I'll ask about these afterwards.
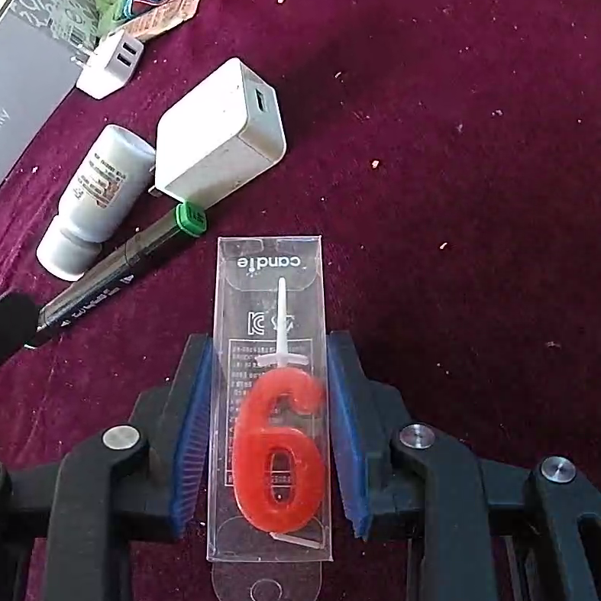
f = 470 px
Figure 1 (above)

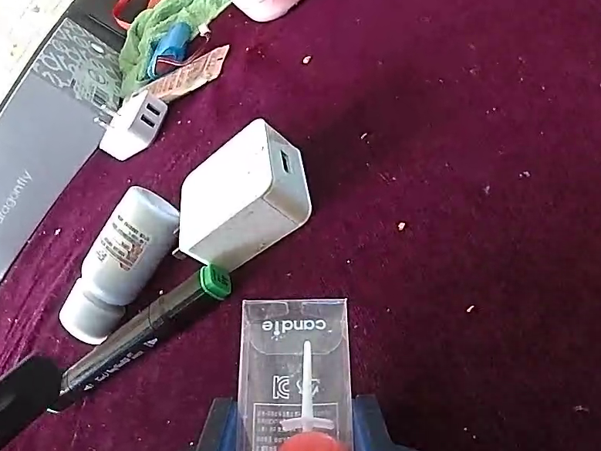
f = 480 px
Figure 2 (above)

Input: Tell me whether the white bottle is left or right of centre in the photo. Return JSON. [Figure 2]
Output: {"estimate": "left"}
